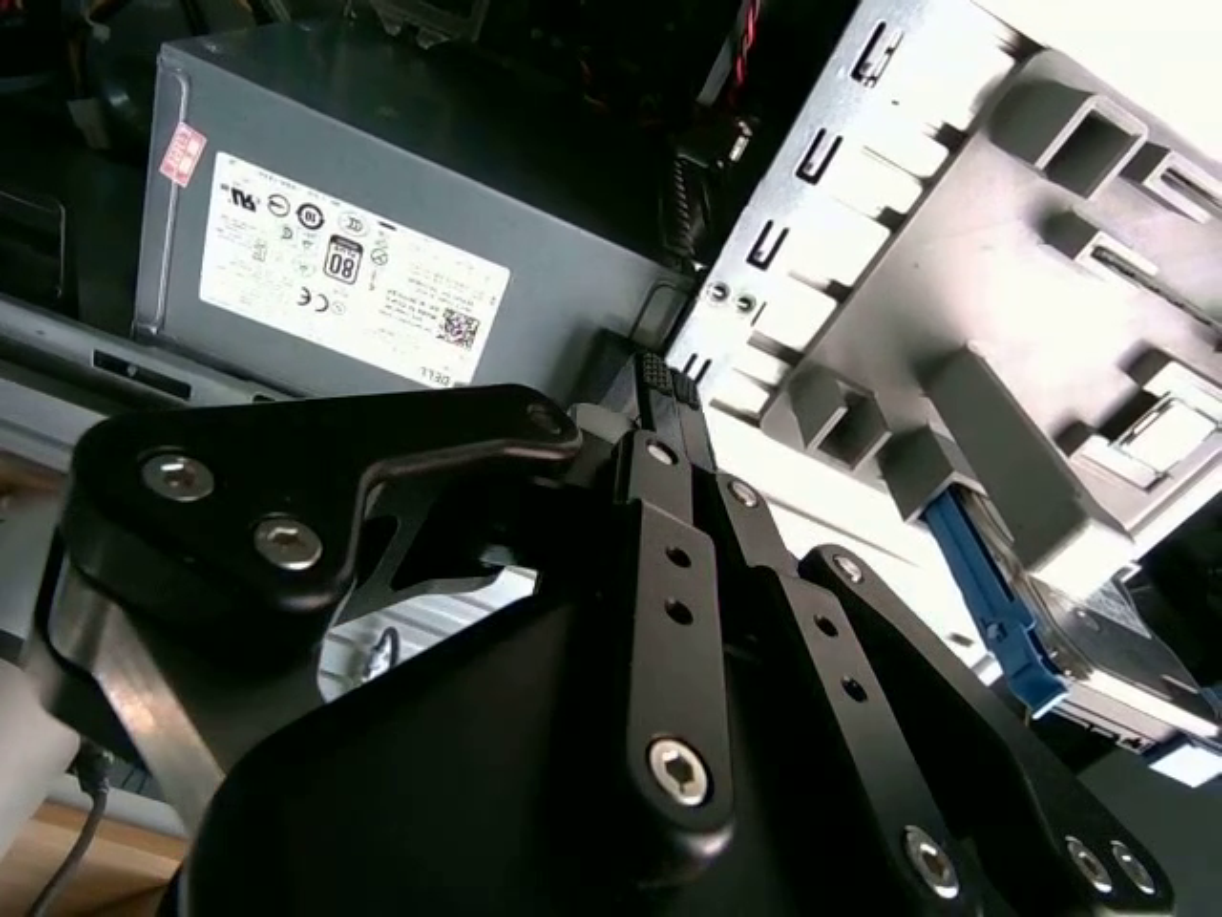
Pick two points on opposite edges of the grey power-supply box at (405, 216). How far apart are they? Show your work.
Actual size: about 13.3 cm
Endpoints: (145, 194), (657, 238)
Size in the image = sqrt((657 - 145)^2 + (238 - 194)^2) = 514 px
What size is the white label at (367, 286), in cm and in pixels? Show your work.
Actual size: about 7.7 cm
Endpoints: (208, 225), (487, 333)
Size in the image = sqrt((487 - 208)^2 + (333 - 225)^2) = 299 px
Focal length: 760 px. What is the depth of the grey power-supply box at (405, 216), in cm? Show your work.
Distance from the camera = focal length * actual size / size in the image = 760 * 13.3 / 514 = 19.7 cm
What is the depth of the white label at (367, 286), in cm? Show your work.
Distance from the camera = focal length * actual size / size in the image = 760 * 7.7 / 299 = 19.6 cm
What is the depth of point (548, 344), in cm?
20.9
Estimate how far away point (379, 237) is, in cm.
19.4
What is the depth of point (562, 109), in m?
0.286
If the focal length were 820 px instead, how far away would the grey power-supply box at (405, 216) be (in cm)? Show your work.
Distance from the camera = focal length * actual size / size in the image = 820 * 13.3 / 514 = 21.2 cm
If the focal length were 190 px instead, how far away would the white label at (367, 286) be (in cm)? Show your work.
Distance from the camera = focal length * actual size / size in the image = 190 * 7.7 / 299 = 4.9 cm
